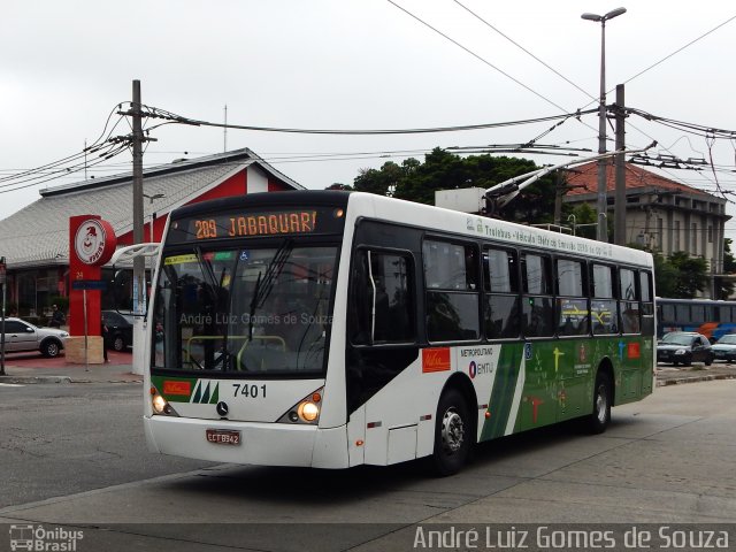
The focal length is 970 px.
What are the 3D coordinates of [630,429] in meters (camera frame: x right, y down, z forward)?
(4.13, 2.42, 15.23)

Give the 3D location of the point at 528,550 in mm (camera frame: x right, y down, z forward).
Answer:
(1169, 1999, 7055)

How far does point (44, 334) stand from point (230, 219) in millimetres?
25995

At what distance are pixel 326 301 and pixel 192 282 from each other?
59.1 inches

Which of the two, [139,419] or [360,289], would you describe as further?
[139,419]

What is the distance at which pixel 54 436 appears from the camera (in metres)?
13.0

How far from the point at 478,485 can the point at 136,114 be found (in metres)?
20.7

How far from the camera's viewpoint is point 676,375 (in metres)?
31.7

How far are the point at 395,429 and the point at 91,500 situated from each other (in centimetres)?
283

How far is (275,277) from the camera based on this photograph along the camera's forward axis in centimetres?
882

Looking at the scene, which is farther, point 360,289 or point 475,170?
point 475,170

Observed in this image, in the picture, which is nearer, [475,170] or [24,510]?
[24,510]

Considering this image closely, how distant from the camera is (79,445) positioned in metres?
12.2

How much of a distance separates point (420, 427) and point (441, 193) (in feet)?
39.2

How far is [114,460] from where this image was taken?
11.1m

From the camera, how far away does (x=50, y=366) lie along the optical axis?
30.0 m

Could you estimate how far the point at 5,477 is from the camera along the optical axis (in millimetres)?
9867

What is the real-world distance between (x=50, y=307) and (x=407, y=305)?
37.7 m

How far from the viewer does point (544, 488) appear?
31.7ft

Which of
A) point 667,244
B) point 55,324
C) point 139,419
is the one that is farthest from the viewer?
point 667,244

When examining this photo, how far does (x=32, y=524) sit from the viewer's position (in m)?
7.67

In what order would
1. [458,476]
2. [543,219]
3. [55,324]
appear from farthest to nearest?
[543,219] > [55,324] > [458,476]

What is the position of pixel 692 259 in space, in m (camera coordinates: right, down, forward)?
(22.89, -1.17, 68.19)
